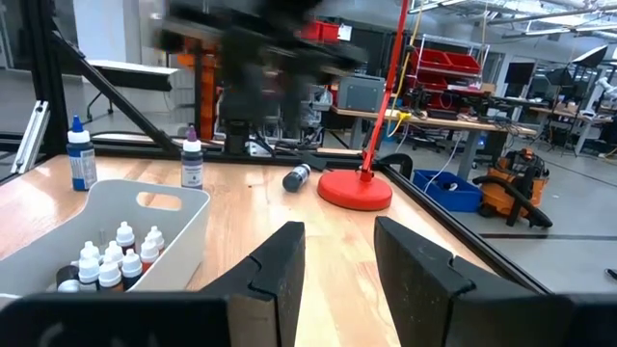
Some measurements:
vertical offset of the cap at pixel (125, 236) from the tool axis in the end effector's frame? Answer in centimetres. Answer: Down 12.0 centimetres.
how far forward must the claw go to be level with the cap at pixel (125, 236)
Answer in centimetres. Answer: Around 19.0 centimetres.
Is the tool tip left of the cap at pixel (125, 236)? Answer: No.
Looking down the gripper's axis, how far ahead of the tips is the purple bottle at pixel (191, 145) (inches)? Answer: Around 15.3 inches.
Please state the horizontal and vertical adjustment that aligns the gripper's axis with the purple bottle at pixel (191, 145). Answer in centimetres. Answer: Left 20.2 centimetres and down 7.2 centimetres.
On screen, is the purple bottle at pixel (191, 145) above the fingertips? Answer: Yes.
